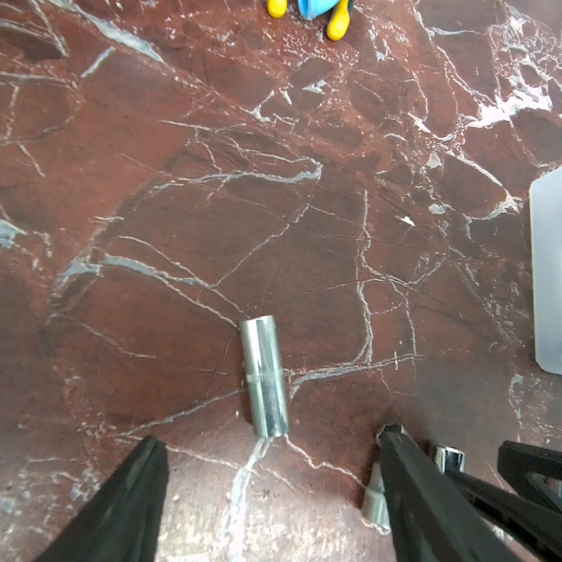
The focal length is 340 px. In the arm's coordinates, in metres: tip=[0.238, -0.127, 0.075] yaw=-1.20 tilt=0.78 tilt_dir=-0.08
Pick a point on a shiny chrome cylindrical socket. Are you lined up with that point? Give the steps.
Shiny chrome cylindrical socket: at (259, 335)
Where the gripper would land if lowered straight down: (215, 405)
Gap right in the picture ≈ 0.015 m
Gap up in the picture ≈ 0.030 m
Picture right, in the arm's axes = (cos(yaw), sin(yaw)) = (cos(-1.20), sin(-1.20)) = (0.362, -0.932)
Picture up, in the arm's axes = (-sin(yaw), cos(yaw)) = (0.932, 0.362)
Move = gap right × picture right + gap up × picture up = 0.015 × (0.362, -0.932) + 0.030 × (0.932, 0.362) = (0.033, -0.003) m
Target = tip + move = (0.238, -0.127) + (0.033, -0.003) = (0.271, -0.130) m
Distance to move = √(0.033² + (-0.003)²) = 0.033 m
Lined up (within 0.02 m)? 0.033 ≥ 0.02, so no
